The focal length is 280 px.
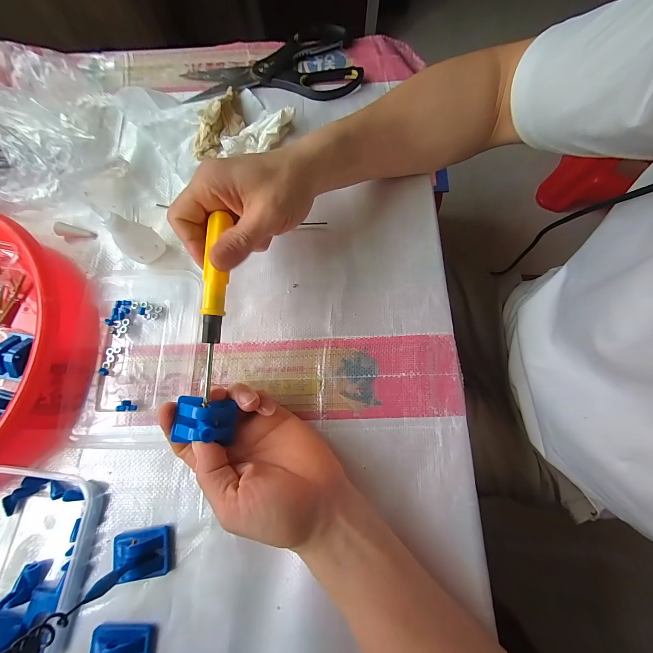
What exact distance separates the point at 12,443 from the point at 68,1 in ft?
3.676

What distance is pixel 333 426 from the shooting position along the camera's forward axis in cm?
25.2

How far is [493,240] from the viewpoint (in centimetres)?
152.5

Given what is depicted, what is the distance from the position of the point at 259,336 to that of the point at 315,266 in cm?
9.2

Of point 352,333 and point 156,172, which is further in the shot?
point 156,172

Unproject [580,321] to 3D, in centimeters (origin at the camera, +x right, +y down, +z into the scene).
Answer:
(23.9, -0.5, 26.4)

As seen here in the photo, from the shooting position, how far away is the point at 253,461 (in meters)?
0.211

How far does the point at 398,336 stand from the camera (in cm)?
26.7

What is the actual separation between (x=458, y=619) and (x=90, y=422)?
0.334 meters

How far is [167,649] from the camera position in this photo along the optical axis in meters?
0.216

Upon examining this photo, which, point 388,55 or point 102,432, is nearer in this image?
point 102,432

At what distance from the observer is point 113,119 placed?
350 mm

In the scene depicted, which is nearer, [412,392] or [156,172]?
[412,392]

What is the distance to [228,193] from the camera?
0.203 meters

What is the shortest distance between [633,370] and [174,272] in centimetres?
39.7

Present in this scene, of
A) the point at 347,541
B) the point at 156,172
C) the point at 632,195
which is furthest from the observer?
the point at 156,172

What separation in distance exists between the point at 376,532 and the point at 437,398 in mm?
117

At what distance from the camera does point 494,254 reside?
5.223ft

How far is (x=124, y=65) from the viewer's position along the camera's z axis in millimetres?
373

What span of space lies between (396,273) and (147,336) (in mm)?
258

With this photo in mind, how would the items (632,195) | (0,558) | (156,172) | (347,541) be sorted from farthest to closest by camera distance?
(156,172), (0,558), (632,195), (347,541)

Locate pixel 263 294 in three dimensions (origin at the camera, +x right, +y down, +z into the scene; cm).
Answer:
(-6.5, -3.3, 28.7)

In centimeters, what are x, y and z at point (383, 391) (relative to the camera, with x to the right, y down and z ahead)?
(5.2, 5.9, 25.7)
